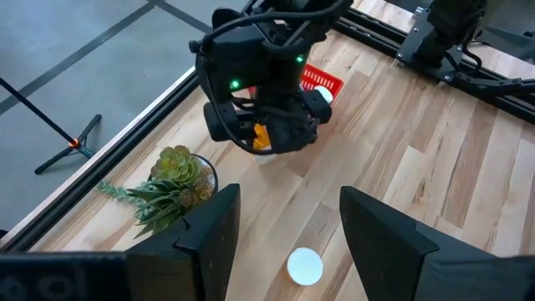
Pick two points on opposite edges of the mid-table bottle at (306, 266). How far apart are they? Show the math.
True span: about 4.6 cm
Edge pixels: (287, 266), (323, 266)
Apparent span = 323 - 287 = 36 px
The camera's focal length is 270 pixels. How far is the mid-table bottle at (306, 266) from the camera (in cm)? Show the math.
Distance from the camera = focal length * true span / apparent span = 270 * 4.6 / 36 = 34.5 cm
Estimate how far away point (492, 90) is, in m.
0.56
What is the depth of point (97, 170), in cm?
43.4
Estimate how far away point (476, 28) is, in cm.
49.9
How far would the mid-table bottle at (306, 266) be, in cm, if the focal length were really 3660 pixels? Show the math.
Distance from the camera = focal length * true span / apparent span = 3660 * 4.6 / 36 = 467.7 cm
